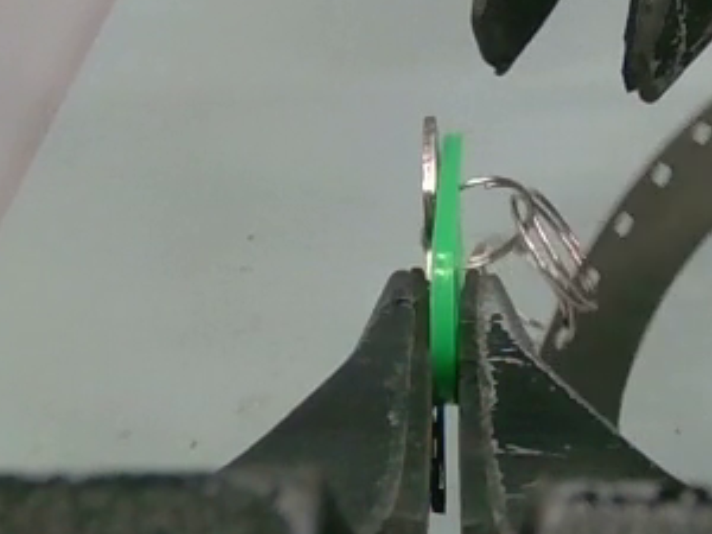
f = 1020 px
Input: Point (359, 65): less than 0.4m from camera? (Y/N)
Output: N
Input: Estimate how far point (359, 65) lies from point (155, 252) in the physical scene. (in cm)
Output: 17.3
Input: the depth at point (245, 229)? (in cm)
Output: 62.8
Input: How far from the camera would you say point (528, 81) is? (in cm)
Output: 57.1
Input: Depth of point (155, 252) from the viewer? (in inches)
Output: 25.9
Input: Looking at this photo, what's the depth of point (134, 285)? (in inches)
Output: 25.7
